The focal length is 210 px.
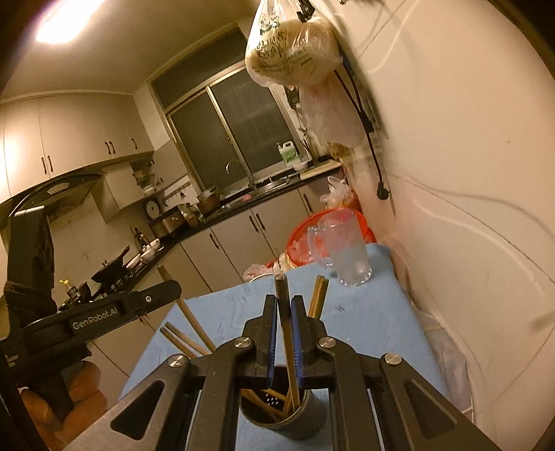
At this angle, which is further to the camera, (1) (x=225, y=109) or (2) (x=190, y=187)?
(2) (x=190, y=187)

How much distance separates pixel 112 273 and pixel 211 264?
2.823ft

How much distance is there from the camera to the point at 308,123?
1.806 feet

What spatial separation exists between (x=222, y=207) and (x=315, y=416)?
6.303 ft

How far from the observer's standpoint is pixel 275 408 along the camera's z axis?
0.680 ft

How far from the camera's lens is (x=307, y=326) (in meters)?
0.092

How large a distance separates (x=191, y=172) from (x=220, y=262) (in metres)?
1.028

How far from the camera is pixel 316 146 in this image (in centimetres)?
171.7

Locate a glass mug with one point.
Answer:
[347,249]

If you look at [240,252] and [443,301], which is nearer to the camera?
[443,301]

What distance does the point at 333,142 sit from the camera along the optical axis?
1.796 feet

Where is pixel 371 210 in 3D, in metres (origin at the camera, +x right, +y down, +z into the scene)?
(0.426, -0.165, 0.930)

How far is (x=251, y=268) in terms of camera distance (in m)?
1.039

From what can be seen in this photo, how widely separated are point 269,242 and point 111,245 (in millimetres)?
1441

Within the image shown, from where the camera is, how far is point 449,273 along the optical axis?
321mm

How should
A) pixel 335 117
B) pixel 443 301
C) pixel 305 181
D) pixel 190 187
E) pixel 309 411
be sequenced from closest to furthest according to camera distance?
pixel 309 411 → pixel 443 301 → pixel 335 117 → pixel 305 181 → pixel 190 187

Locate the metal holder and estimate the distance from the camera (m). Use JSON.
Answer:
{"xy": [282, 415], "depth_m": 0.194}

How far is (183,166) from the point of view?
1930 millimetres

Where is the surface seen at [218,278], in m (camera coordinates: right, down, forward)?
(-0.559, 0.301, 1.845)

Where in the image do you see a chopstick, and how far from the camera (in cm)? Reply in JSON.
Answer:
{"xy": [284, 322], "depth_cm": 12.0}
